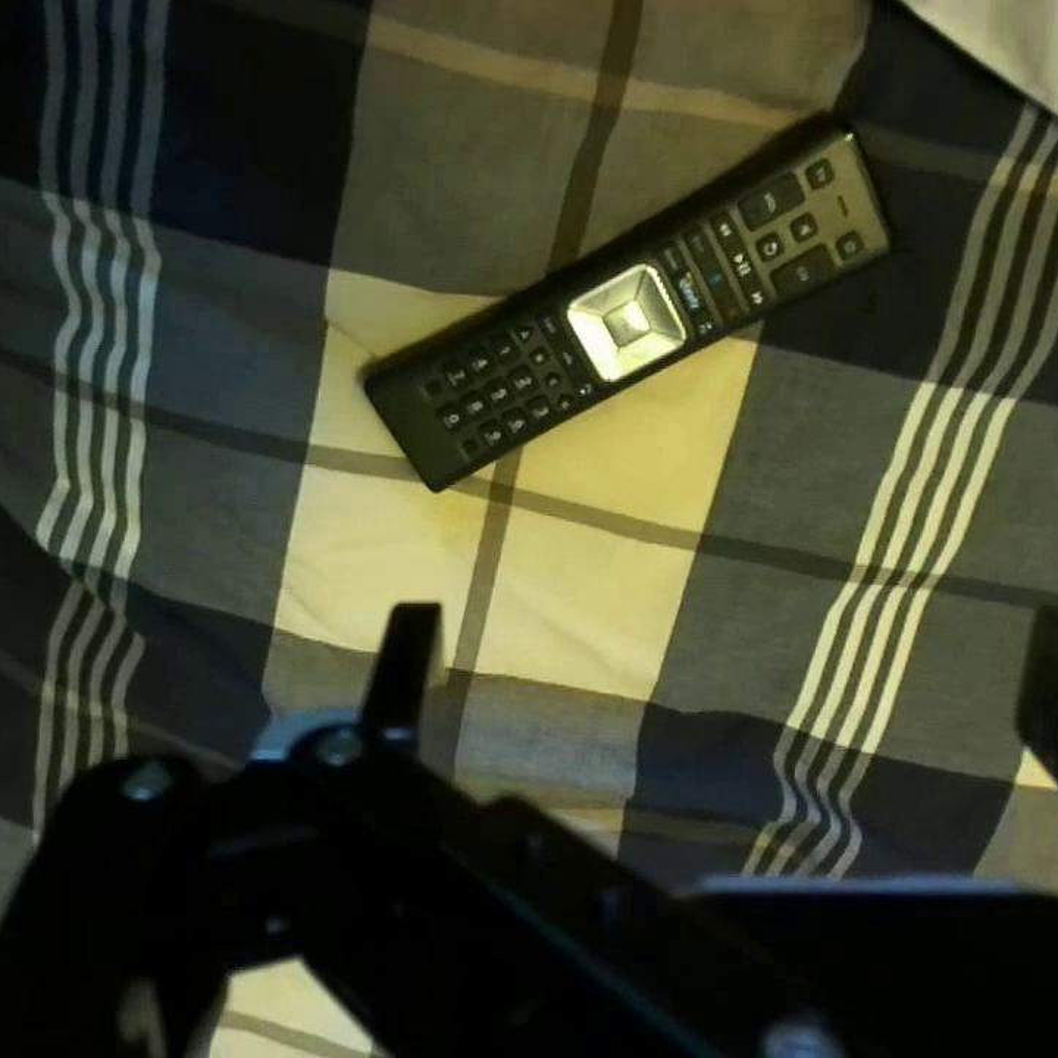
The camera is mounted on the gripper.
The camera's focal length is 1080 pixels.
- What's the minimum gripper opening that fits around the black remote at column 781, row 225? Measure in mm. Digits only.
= 47
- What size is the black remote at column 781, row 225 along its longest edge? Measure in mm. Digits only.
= 185
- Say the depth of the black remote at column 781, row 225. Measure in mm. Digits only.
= 365
